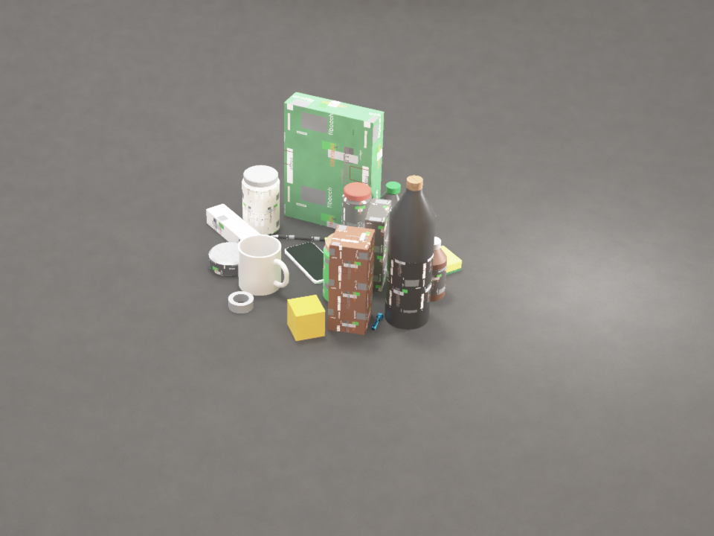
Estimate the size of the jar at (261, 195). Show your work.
True size ≈ 14.6 cm
Edges: (261, 165), (261, 234)
Apparent size = 234 - 165 = 69 px
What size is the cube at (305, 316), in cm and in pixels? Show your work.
True size ≈ 8.0 cm
Edges: (302, 297), (310, 338)
Apparent size = √((310 - 302)² + (338 - 297)²) = 42 px
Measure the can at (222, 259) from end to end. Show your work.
True size ≈ 5.8 cm
Edges: (209, 260), (237, 259)
Apparent size = √((237 - 209)² + (260 - 259)²) = 28 px
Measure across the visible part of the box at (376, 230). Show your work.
True size ≈ 18.3 cm
Edges: (372, 289), (379, 199)
Apparent size = √((379 - 372)² + (289 - 199)²) = 90 px
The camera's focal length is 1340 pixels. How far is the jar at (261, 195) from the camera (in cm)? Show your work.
Distance from the camera = focal length × true size / apparent size = 1340 × 14.6 / 69 = 283.5 cm
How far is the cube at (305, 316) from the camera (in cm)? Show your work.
Distance from the camera = focal length × true size / apparent size = 1340 × 8.0 / 42 = 255.2 cm
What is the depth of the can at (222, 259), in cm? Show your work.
Distance from the camera = focal length × true size / apparent size = 1340 × 5.8 / 28 = 277.6 cm
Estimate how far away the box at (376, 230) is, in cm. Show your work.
Distance from the camera = focal length × true size / apparent size = 1340 × 18.3 / 90 = 272.5 cm
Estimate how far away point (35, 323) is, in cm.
259.9
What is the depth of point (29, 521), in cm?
215.1
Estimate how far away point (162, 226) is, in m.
2.909
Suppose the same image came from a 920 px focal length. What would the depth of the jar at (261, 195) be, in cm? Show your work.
Distance from the camera = focal length × true size / apparent size = 920 × 14.6 / 69 = 194.7 cm
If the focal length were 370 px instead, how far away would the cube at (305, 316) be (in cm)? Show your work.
Distance from the camera = focal length × true size / apparent size = 370 × 8.0 / 42 = 70.5 cm
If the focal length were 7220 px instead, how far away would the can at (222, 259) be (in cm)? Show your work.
Distance from the camera = focal length × true size / apparent size = 7220 × 5.8 / 28 = 1495.6 cm
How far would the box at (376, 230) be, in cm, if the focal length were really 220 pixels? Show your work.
Distance from the camera = focal length × true size / apparent size = 220 × 18.3 / 90 = 44.7 cm
